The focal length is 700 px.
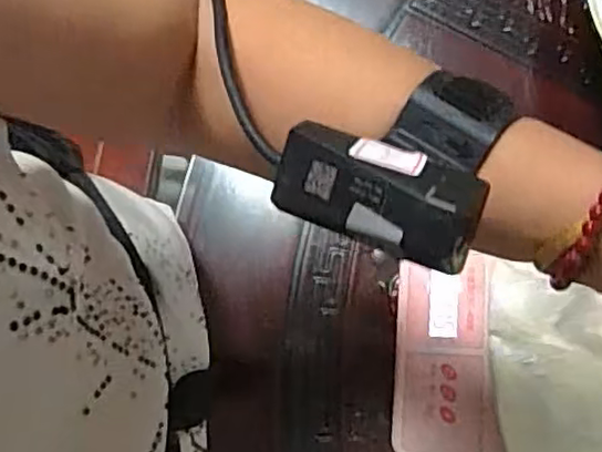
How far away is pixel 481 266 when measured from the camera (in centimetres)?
49.9

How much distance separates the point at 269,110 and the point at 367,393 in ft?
1.083

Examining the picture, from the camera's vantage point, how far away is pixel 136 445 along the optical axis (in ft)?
1.034

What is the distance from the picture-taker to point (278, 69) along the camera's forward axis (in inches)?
10.38

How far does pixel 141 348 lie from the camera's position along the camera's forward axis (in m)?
0.330

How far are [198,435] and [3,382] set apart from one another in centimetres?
20.8

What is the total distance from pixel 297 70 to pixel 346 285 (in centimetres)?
30.6

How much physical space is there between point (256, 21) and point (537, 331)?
0.920 feet

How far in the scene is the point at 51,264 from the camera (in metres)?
0.246

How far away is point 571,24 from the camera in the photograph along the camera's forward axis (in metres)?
0.574

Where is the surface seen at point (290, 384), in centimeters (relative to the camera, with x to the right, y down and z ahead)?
(-0.5, 12.1, 54.2)

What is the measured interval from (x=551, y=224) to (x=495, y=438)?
0.950 ft

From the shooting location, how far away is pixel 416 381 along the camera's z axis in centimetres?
50.5

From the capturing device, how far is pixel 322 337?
54.7 centimetres

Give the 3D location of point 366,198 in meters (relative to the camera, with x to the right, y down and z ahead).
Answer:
(0.022, -0.008, 0.218)

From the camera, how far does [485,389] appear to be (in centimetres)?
48.9

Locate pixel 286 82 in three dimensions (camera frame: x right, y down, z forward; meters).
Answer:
(-0.004, -0.053, 0.260)

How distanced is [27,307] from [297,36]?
0.447ft
